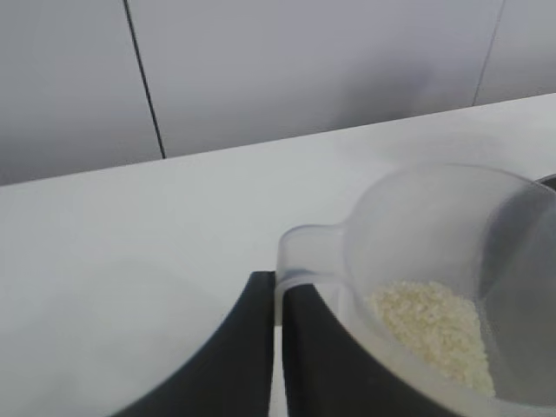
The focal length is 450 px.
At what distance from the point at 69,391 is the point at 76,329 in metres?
0.04

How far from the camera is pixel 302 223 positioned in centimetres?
36.9

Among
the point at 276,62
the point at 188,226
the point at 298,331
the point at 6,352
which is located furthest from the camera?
the point at 276,62

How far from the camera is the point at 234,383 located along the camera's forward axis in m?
0.07

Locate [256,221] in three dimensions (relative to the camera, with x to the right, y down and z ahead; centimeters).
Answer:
(-2.3, 2.2, 37.3)

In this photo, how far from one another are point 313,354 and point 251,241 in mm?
278

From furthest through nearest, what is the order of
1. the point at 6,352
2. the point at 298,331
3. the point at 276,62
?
1. the point at 276,62
2. the point at 6,352
3. the point at 298,331

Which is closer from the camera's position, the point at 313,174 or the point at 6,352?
the point at 6,352

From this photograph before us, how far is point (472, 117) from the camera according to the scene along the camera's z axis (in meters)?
0.47

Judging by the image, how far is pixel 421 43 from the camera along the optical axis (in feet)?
1.66

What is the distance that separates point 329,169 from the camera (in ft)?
1.38

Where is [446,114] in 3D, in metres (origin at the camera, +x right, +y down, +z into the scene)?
(0.174, -0.086, 0.474)

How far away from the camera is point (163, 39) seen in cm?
43.1

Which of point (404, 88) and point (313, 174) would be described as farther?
point (404, 88)

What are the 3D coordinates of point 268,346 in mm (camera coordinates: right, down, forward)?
(-3, 29, 84)

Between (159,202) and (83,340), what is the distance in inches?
5.39

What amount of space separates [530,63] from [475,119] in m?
0.18

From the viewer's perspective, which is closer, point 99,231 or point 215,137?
point 99,231

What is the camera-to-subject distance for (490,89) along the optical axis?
22.85 inches

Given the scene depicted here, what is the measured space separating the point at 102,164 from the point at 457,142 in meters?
0.39

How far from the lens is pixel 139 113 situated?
480 mm

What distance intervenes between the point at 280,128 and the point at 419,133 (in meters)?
0.17

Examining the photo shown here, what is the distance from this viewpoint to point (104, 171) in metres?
0.43
